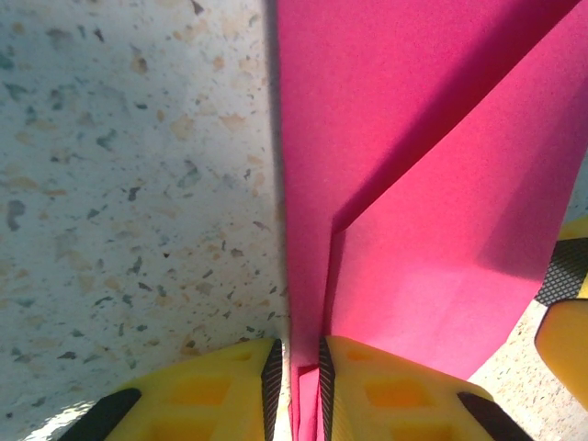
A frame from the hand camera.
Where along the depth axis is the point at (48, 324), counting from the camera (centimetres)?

6.4

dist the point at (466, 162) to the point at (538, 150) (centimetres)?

3.0

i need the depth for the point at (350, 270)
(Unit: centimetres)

8.7

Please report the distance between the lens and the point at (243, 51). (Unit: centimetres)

6.1

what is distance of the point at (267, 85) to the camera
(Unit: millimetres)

66

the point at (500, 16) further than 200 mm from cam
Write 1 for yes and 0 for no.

0

